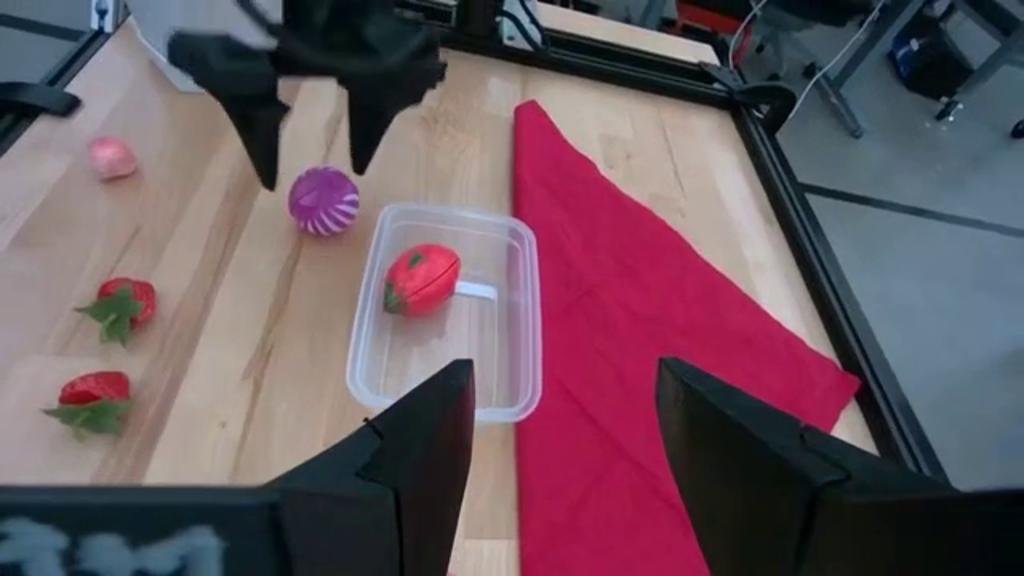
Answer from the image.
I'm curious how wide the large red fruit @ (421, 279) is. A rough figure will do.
5 cm

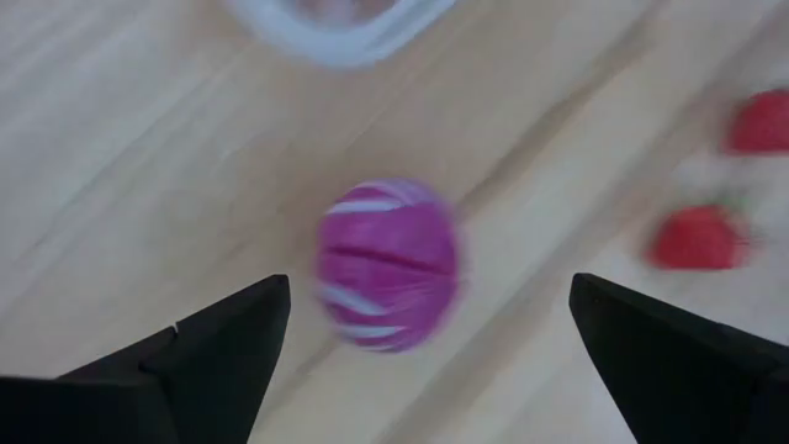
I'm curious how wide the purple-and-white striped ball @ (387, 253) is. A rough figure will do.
4 cm

